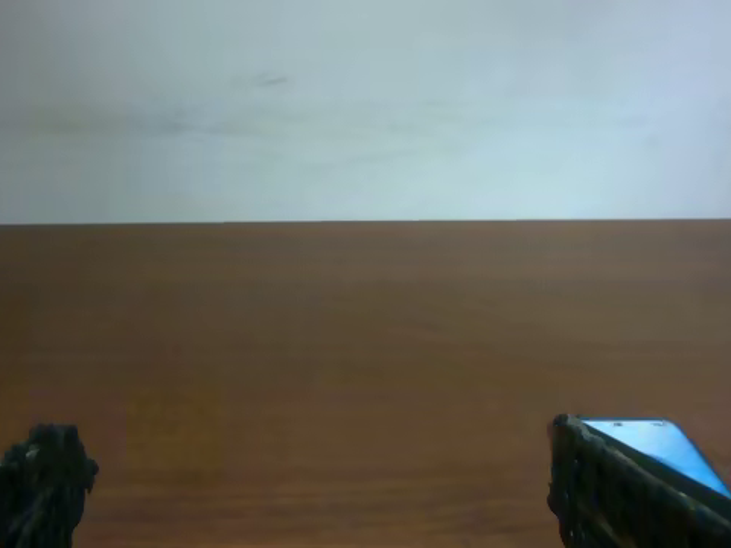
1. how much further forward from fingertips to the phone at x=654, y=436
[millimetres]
159 millimetres or so.
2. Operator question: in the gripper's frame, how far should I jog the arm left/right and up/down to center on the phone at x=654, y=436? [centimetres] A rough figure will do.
Go 21 centimetres right and 15 centimetres down.
